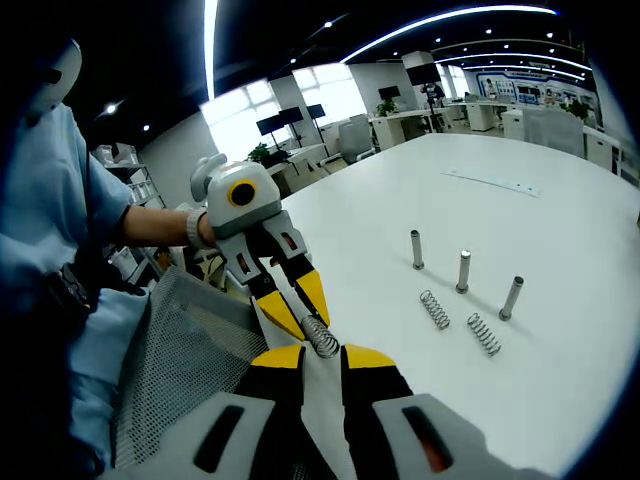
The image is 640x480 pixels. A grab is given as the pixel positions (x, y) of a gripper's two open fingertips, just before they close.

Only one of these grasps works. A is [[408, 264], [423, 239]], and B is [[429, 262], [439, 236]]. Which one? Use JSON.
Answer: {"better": "A", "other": "misses"}

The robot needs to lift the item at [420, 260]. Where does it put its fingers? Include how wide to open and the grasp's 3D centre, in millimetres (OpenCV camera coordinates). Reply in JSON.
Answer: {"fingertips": [[401, 249], [432, 252]], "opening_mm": 45, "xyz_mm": [127, 6, 269]}

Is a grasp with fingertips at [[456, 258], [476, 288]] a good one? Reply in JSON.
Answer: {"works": true}

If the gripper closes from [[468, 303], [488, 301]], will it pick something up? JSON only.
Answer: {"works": false, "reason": "misses"}

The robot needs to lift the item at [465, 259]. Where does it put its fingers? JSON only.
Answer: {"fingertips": [[449, 274], [477, 272]]}

